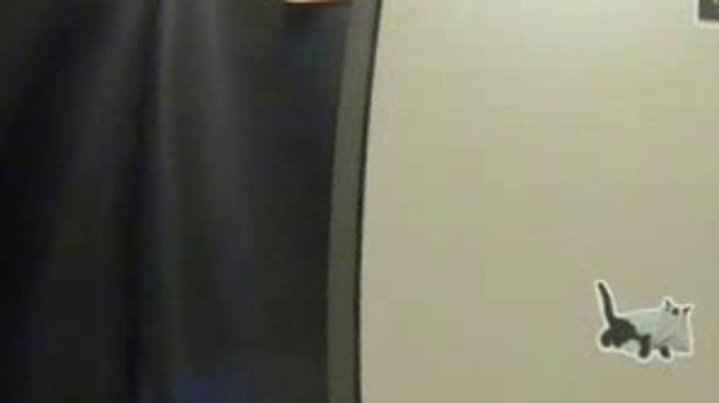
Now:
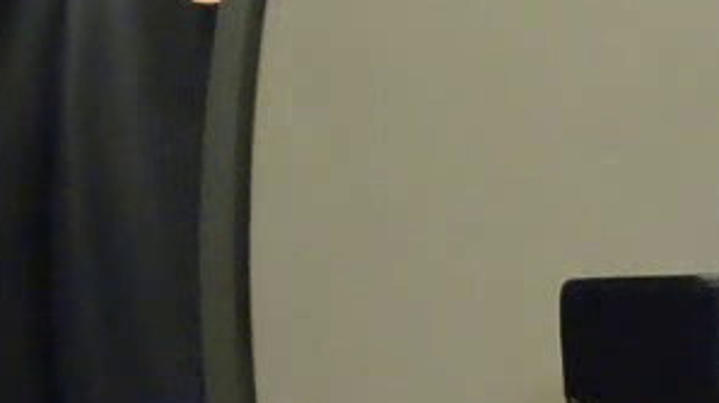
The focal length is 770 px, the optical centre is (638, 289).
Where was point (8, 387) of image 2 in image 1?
[94, 328]
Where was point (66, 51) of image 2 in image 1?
[161, 40]
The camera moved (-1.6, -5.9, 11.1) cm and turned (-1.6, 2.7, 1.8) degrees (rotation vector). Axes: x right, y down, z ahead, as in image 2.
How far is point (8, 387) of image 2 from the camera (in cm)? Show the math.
Same point in image 1: (94, 328)
Lens distortion: too large to triangulate
Estimated depth ~ 56.8 cm
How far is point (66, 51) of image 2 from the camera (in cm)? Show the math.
Same point in image 1: (161, 40)
Lens distortion: too large to triangulate
Estimated depth ~ 64.0 cm
